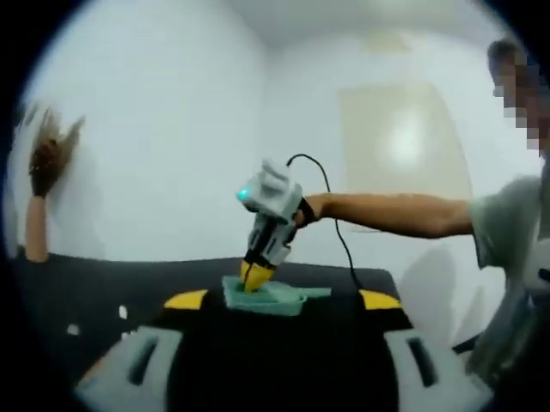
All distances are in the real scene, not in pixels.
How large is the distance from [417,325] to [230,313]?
0.799 m

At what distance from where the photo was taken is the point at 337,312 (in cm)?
25.4

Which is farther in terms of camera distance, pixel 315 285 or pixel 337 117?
pixel 337 117

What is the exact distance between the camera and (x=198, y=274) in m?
0.442

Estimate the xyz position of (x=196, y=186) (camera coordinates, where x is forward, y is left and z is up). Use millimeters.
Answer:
(660, 347, 86)

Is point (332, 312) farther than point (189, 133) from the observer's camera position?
No

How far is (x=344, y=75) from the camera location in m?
0.774

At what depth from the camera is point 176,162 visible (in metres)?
0.574

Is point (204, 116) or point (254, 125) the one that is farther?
point (254, 125)

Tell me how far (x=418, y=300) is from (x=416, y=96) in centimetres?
95.2

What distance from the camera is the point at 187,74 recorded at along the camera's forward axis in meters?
0.549

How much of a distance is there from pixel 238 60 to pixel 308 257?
119.8cm

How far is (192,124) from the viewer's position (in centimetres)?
61.7

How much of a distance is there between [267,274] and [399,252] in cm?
61.0

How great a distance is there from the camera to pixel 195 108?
621 mm

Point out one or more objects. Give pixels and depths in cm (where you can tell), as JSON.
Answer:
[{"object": "green dustpan", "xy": [279, 299], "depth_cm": 23.9}, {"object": "black table", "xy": [103, 283]}, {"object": "broom", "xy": [47, 167]}]

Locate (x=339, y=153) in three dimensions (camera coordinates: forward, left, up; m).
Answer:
(0.766, -0.252, 0.249)

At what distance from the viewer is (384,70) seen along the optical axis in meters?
0.658
